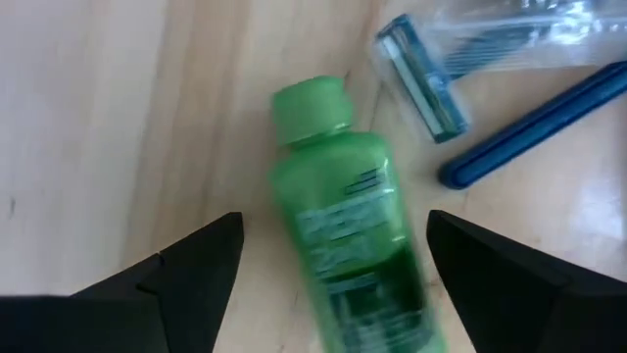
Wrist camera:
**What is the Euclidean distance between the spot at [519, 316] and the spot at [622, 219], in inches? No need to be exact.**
about 4 in

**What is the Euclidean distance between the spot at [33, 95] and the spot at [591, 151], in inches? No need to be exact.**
about 8 in

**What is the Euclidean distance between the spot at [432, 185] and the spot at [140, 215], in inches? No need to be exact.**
about 4 in

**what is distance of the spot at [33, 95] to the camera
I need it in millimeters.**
about 101 mm

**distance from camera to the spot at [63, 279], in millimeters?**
about 105 mm

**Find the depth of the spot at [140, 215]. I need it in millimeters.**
about 106 mm

